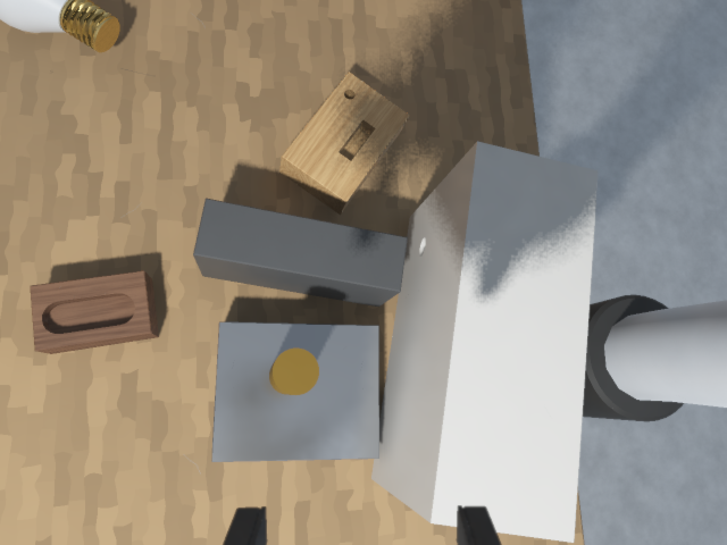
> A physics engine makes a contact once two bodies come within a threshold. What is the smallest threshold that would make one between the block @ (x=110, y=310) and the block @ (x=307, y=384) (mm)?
39 mm
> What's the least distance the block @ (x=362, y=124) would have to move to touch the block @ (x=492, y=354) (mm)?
42 mm
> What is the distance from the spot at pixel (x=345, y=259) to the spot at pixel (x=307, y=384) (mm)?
85 mm
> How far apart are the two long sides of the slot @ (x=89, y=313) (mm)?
19 mm
